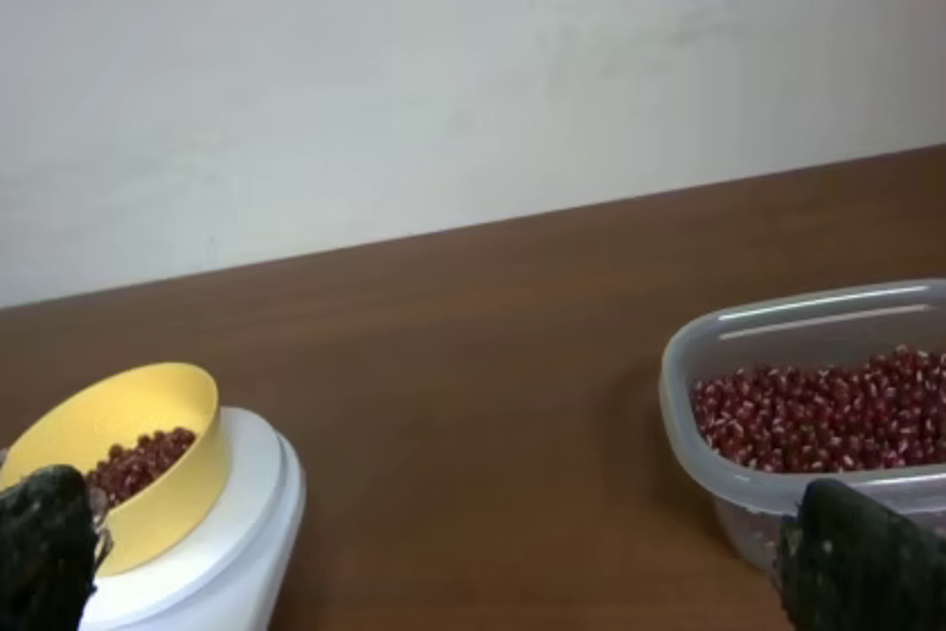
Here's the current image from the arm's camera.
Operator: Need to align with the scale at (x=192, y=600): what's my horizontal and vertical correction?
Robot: Left by 12.2 cm; down by 22.6 cm
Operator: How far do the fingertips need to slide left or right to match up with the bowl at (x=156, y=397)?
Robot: Left by 17.2 cm
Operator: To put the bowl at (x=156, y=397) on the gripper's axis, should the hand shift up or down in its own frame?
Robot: Down
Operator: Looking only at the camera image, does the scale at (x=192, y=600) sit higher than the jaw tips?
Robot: No
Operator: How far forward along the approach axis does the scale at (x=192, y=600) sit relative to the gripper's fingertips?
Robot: 17.0 cm
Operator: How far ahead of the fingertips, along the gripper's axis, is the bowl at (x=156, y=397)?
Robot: 27.5 cm
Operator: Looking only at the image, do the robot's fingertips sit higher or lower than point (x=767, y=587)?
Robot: Higher
